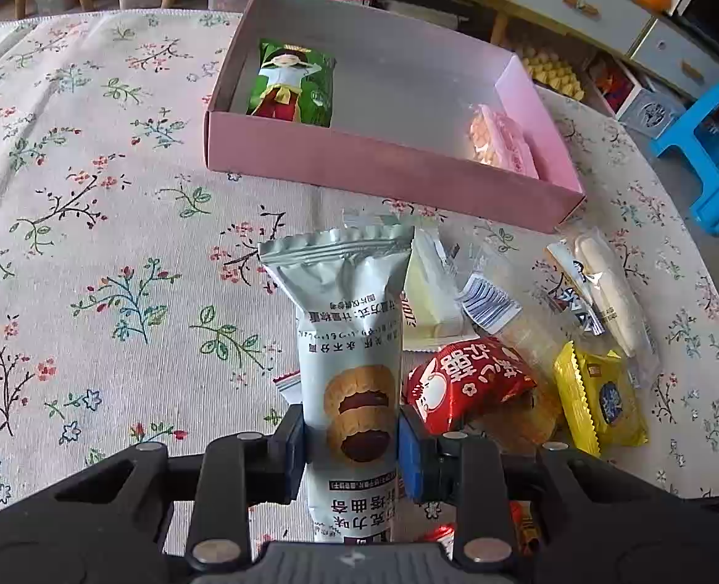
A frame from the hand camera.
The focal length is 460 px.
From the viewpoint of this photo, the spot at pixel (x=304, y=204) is 26.3 centimetres away.
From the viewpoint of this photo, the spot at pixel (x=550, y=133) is 32.5 centimetres away.
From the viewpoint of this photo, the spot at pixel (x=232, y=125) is 23.0 centimetres away.
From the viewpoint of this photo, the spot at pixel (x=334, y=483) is 13.2 centimetres away.
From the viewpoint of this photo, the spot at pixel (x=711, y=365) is 29.7 centimetres away.
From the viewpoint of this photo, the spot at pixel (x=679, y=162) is 118.6 centimetres away.
